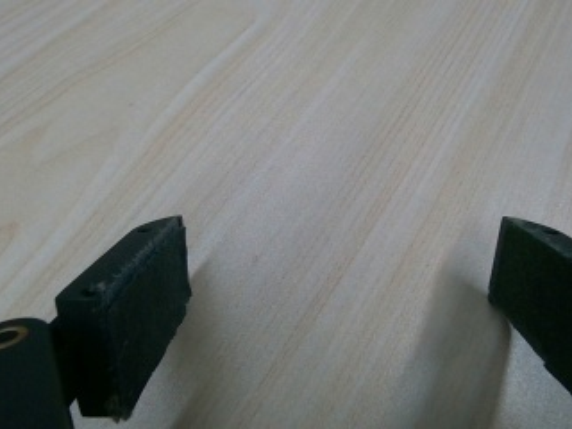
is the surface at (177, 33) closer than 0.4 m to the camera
Yes
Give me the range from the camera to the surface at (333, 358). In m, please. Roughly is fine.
The camera is 0.09 m from the surface at (333, 358).
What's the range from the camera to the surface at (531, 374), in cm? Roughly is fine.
9 cm from the camera.
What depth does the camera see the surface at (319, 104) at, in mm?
Approximately 134 mm.
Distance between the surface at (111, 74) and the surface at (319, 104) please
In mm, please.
Just about 77 mm.
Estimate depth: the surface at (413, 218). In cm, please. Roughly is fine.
Estimated at 11 cm.
